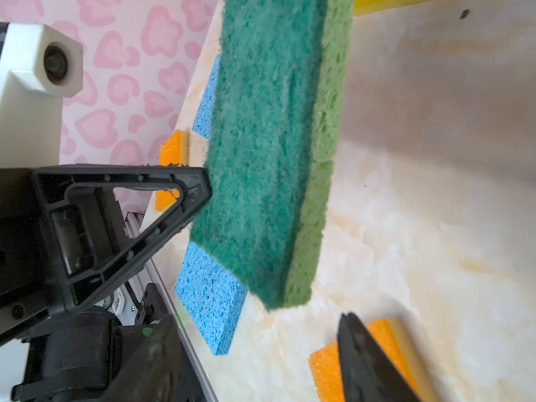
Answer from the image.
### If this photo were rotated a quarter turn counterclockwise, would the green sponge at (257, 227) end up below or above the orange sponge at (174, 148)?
above

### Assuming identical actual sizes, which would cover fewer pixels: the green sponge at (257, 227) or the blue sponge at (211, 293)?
the blue sponge

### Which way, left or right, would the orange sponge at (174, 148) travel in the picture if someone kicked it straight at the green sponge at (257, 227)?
right

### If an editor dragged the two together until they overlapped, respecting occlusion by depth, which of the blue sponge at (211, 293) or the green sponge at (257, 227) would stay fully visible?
the green sponge

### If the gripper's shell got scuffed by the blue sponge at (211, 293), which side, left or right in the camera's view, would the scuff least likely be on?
right

